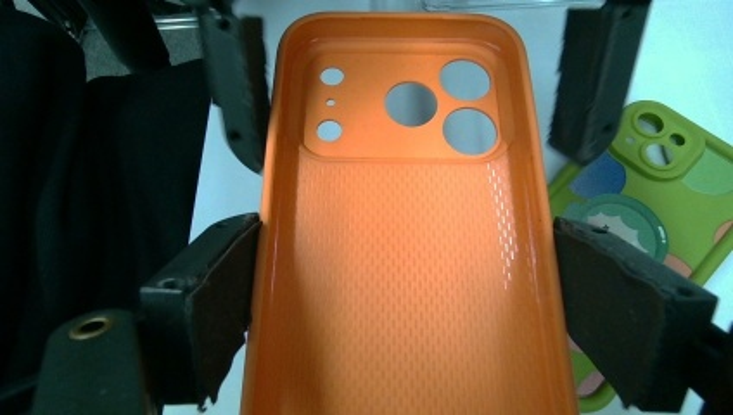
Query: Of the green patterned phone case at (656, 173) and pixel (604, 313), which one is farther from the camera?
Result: The green patterned phone case at (656, 173)
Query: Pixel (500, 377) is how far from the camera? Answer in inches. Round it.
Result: About 3 inches
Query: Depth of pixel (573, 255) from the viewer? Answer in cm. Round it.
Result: About 8 centimetres
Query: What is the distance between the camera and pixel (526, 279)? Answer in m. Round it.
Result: About 0.09 metres
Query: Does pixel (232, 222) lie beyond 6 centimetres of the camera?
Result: Yes
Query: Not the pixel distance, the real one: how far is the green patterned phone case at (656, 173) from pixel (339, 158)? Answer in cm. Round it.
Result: About 17 centimetres
